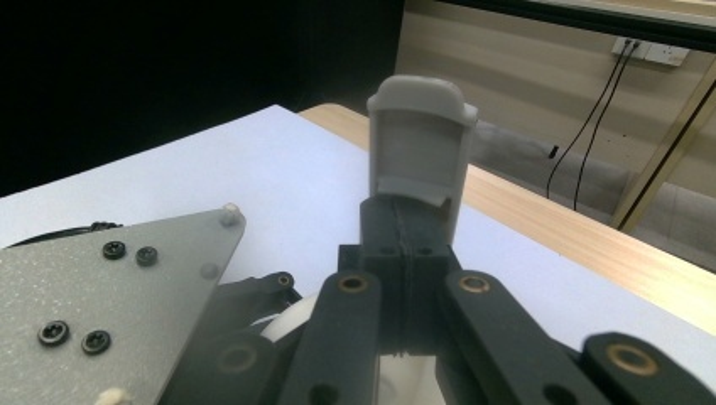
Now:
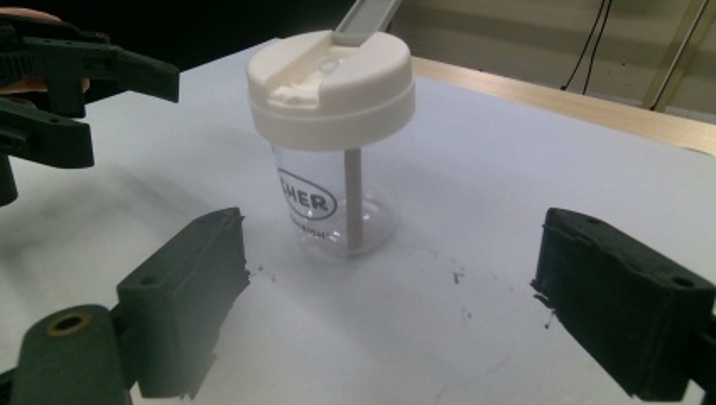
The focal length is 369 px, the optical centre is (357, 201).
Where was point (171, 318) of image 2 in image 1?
on the gripper
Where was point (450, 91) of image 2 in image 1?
[484, 227]
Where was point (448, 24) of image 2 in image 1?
[452, 71]
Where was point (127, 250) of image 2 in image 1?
out of view
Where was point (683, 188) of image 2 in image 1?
out of view
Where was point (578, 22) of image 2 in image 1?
[586, 89]
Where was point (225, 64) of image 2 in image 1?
[215, 140]
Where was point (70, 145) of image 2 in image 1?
out of view
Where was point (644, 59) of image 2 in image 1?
[646, 134]
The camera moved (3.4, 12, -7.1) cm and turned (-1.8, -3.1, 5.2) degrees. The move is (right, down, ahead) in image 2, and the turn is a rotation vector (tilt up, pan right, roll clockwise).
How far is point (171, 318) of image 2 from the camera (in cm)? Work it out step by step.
Match in image 1: it moves with the camera, so can't triangulate
Depth ≈ 6.4 cm
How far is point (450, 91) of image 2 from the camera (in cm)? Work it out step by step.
Match in image 1: (484, 227)
Lens distortion: small
With the camera's turn undone = (484, 227) rotated by (1.8, 3.1, -5.2) degrees = (508, 203)
Parallax in y = 203 - 91 = 112 px
Pixels from centre = 203 - 201 = 2 px
Depth = (focal length × move down - pixels from centre × move ahead) / parallax = (369 × 12 - 2 × (-7.1)) / 112 = (4428 - (-14.2)) / 112 = 4442.2 / 112 = 39.7 cm
